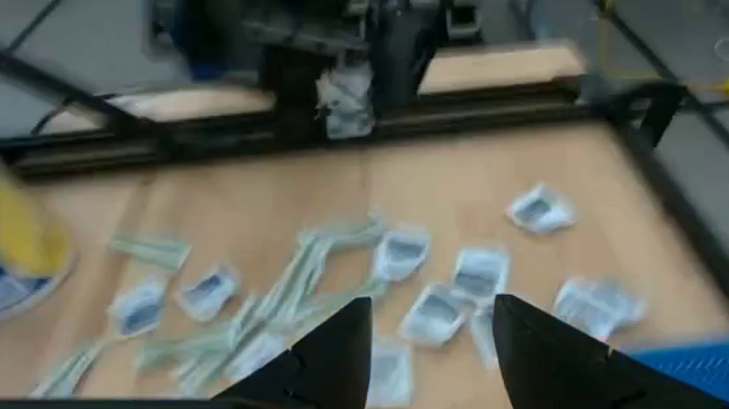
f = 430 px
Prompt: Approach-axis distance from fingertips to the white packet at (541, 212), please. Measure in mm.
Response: about 303mm

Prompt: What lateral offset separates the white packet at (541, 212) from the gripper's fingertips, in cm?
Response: 13.7cm right

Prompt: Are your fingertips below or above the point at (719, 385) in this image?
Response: above

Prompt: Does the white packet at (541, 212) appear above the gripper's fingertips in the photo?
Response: yes

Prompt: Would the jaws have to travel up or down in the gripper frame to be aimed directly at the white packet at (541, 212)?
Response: down

